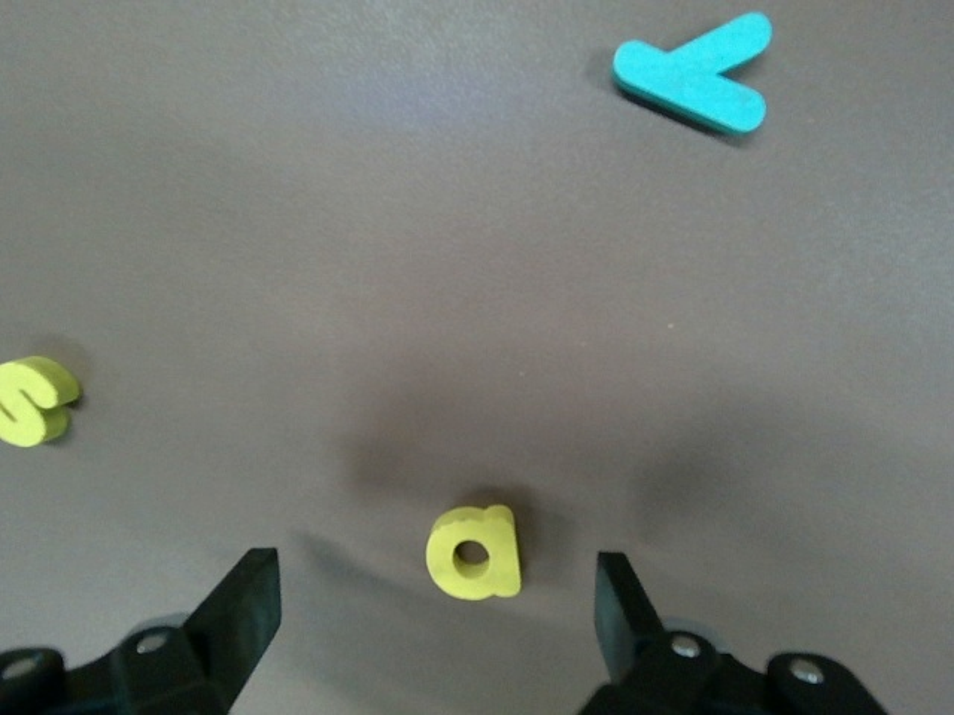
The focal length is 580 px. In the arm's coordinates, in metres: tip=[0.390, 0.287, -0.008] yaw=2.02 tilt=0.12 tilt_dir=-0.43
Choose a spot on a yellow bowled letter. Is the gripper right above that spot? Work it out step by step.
Yellow bowled letter: at (476, 551)
Spot straight below the gripper: (442, 569)
Offset right in the picture ≈ 0.010 m
Offset up in the picture ≈ 0.006 m
Picture right, in the arm's axes = (cos(yaw), sin(yaw)) = (cos(2.02), sin(2.02)) = (-0.434, 0.901)
Picture up, in the arm's axes = (-sin(yaw), cos(yaw)) = (-0.901, -0.434)
Move = offset right × picture right + offset up × picture up = 0.010 × (-0.434, 0.901) + 0.006 × (-0.901, -0.434) = (-0.010, 0.006) m
Goal = tip + move = (0.390, 0.287) + (-0.010, 0.006) = (0.380, 0.293) m
Distance to move = √((-0.010)² + 0.006²) = 0.012 m
Lined up (within 0.02 m)? 0.012 < 0.02, so yes
